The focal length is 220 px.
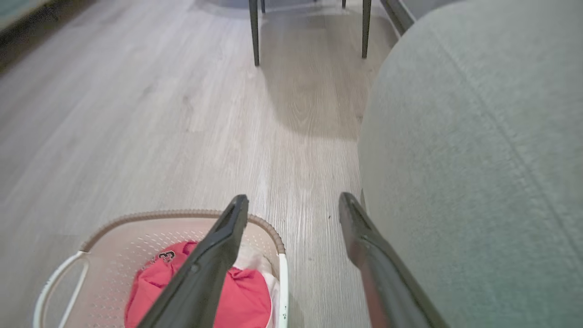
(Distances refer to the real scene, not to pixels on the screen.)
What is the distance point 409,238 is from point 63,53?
161.3cm

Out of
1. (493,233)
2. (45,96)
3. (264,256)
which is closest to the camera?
(493,233)

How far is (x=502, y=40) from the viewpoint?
184mm

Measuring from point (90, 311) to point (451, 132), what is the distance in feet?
1.59

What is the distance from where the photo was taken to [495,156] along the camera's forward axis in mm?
149

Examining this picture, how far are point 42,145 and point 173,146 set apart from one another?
1.520 feet

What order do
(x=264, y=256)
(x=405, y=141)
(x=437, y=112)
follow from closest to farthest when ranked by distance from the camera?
(x=437, y=112) < (x=405, y=141) < (x=264, y=256)

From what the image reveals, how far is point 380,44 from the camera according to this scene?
2.756ft

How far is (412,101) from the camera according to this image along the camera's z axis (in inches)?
9.04

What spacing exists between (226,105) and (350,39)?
0.56 m

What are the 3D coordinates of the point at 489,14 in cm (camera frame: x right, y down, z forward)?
(19.4, -14.3, 21.1)

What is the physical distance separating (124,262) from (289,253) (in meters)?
0.28

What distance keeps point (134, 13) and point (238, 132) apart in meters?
1.25

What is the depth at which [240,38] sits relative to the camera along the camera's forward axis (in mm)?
956

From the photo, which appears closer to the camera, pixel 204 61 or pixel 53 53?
pixel 204 61

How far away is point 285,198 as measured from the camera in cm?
49.6

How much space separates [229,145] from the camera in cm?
60.3

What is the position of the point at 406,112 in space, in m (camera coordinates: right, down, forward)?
(0.121, -0.051, 0.236)

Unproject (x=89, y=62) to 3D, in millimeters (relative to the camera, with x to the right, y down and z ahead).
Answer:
(-897, -440, 969)

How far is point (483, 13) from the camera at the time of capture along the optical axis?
216mm

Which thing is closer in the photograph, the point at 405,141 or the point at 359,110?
the point at 405,141

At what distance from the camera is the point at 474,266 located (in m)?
0.14

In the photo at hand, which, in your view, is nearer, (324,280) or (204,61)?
(324,280)
